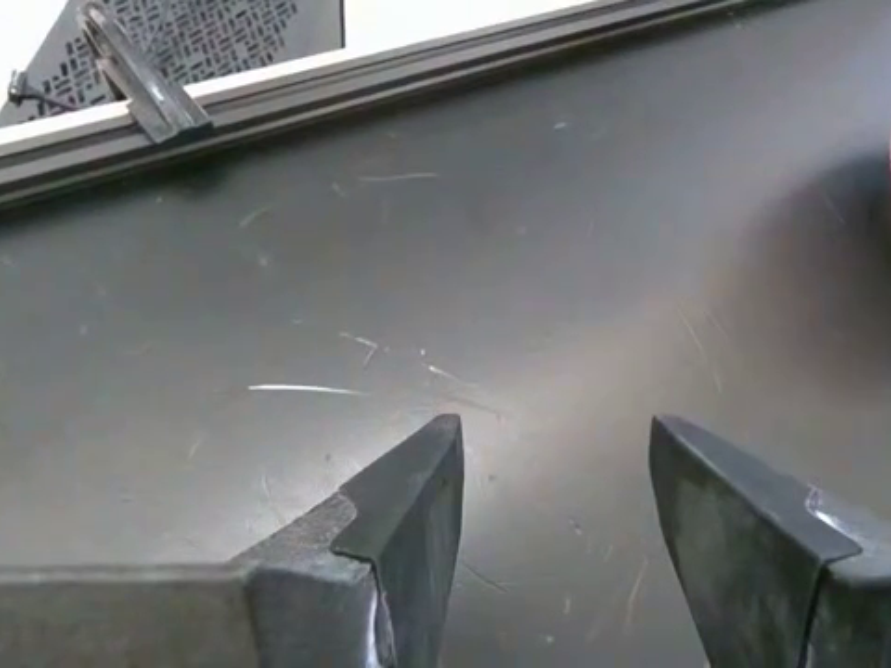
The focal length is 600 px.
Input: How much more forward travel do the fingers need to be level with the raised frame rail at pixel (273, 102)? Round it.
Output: About 8 in.
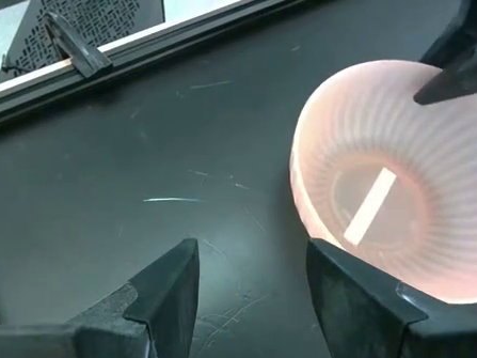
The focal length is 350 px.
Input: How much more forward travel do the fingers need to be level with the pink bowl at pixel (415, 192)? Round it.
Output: About 7 in.
